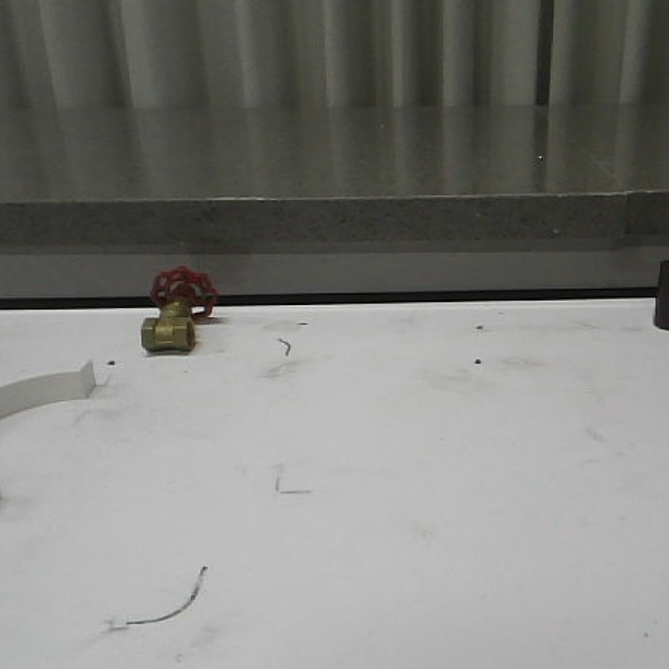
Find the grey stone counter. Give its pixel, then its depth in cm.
(53, 175), 132.6 cm
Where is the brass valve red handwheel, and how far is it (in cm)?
(185, 295), 60.0 cm
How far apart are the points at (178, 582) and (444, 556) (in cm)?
12.4
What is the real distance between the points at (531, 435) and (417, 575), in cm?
14.1
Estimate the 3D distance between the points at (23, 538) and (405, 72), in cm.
100.2
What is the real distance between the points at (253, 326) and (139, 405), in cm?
14.0
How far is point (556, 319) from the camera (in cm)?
62.5
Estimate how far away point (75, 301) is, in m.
0.67
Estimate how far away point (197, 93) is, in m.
1.25
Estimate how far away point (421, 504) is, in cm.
39.3
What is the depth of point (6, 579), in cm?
34.4
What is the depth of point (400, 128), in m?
1.22
